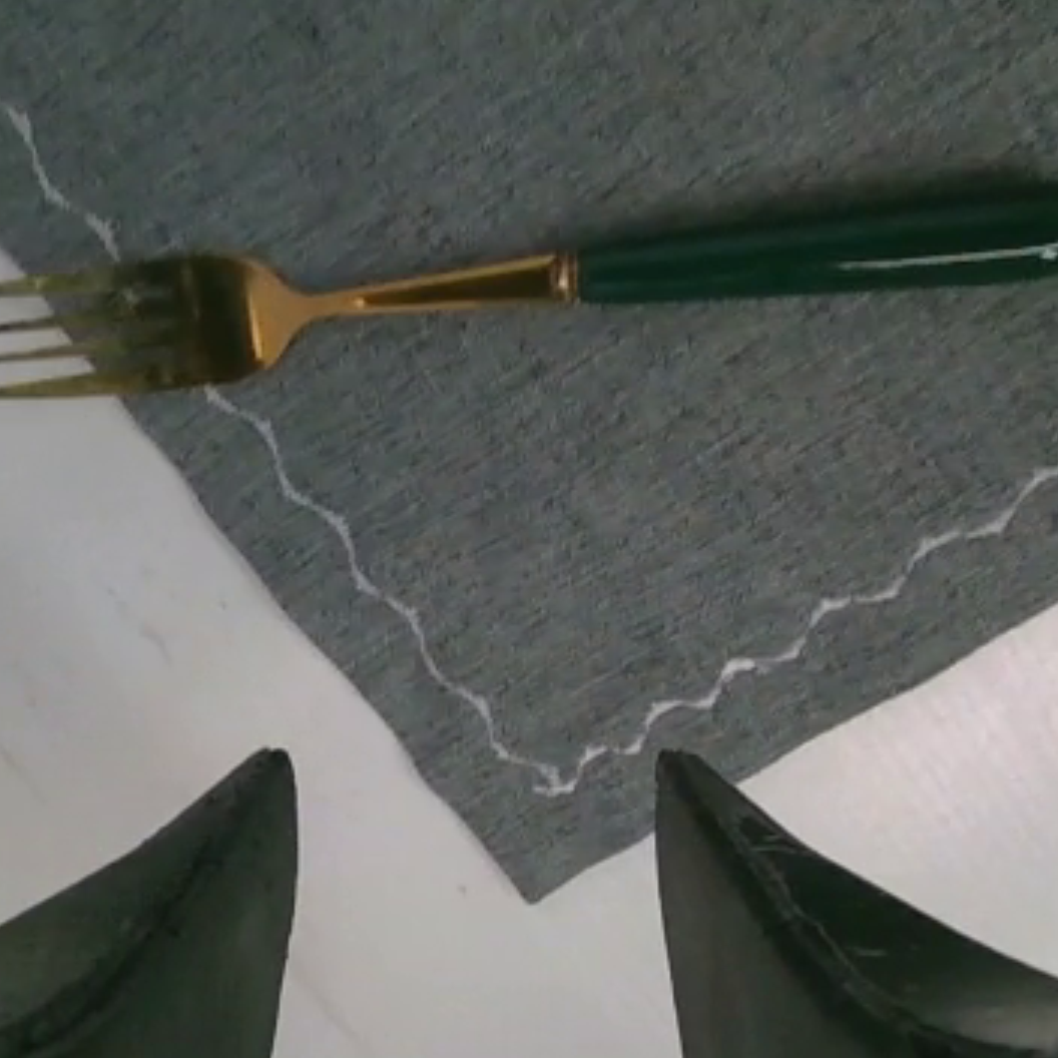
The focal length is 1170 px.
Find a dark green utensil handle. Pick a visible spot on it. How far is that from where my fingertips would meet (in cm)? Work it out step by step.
Where the fingertips would meet: at (472, 782), depth ≈ 14.9 cm
Dark green utensil handle: at (1017, 229), depth ≈ 18.8 cm
Forward = object depth - fingertip depth = 18.8 - 14.9 = 3.9 cm
Right of the fingertips ≈ 8.8 cm
Down from the fingertips ≈ -8.4 cm
Total distance = √(forward² + right² + down²) = √(3.9² + 8.8² + (-8.4)²) = 12.8 cm
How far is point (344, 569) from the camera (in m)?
0.234
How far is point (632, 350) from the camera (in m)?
0.212
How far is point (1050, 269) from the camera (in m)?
0.190
